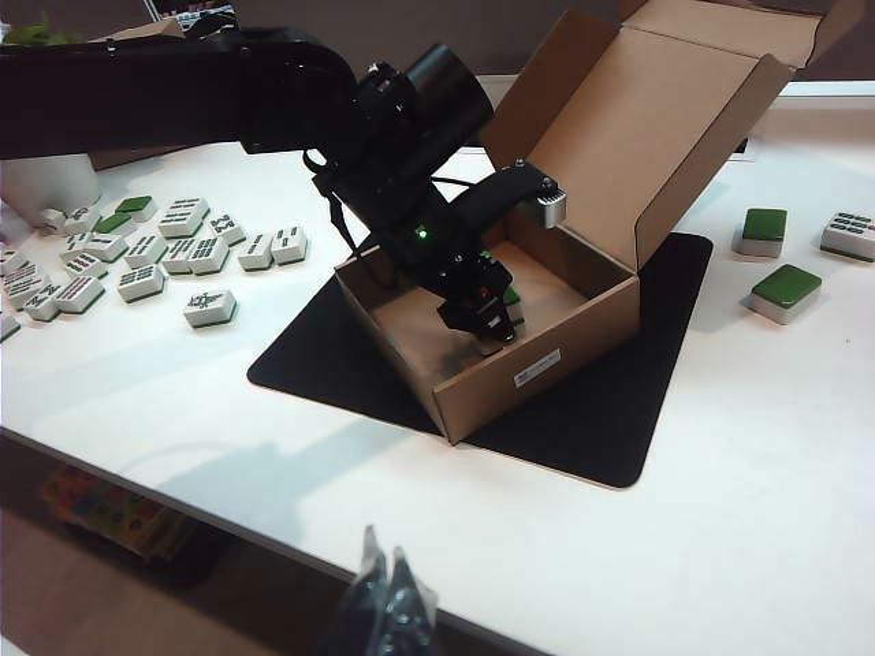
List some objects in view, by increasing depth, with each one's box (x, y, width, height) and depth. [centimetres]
black mat: [247, 234, 465, 254], 45.7 cm
brown cardboard box: [336, 0, 527, 443], 54.4 cm
green plant: [3, 12, 80, 33], 83.5 cm

